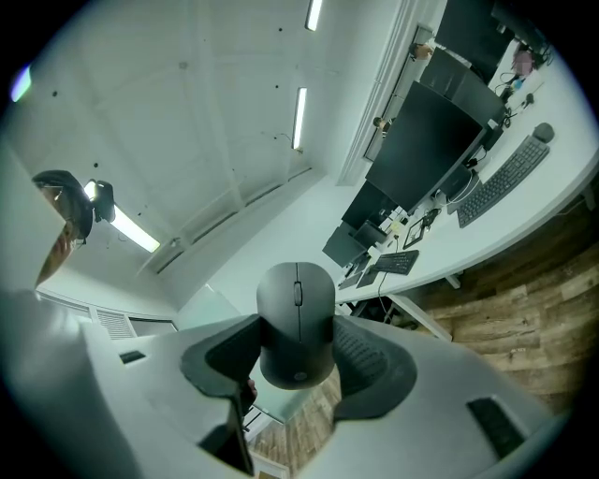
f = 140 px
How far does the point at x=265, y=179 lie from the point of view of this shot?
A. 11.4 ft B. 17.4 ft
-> A. 11.4 ft
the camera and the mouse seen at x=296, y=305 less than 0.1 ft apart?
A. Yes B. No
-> B. No
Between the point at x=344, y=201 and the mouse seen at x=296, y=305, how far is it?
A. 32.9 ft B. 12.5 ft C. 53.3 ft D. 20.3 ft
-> B. 12.5 ft
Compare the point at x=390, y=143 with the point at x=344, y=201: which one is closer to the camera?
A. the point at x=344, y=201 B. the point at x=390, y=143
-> B. the point at x=390, y=143
